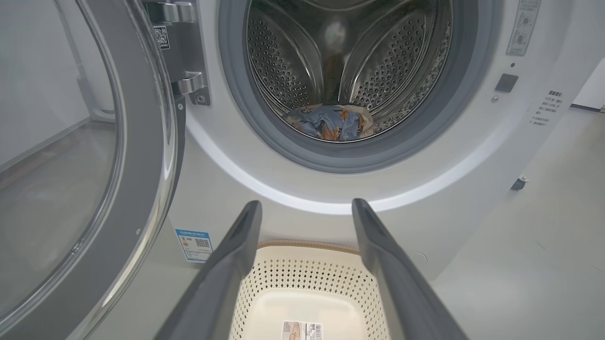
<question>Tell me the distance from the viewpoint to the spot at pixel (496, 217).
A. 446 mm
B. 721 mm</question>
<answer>B</answer>
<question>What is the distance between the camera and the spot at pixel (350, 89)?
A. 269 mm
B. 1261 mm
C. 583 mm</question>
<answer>C</answer>
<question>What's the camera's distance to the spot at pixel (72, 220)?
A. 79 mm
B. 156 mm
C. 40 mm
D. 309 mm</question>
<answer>B</answer>
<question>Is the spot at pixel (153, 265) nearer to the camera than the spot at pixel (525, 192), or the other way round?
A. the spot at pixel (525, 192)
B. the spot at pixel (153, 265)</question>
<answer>B</answer>
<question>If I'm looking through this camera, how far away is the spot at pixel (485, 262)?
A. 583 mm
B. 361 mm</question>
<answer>A</answer>
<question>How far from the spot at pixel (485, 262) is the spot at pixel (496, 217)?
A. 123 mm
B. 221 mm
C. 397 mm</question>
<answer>B</answer>
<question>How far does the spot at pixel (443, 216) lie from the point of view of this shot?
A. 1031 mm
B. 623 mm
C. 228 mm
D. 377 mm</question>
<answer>D</answer>
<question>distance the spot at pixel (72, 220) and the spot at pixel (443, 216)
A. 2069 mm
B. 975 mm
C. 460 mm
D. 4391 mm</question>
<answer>C</answer>
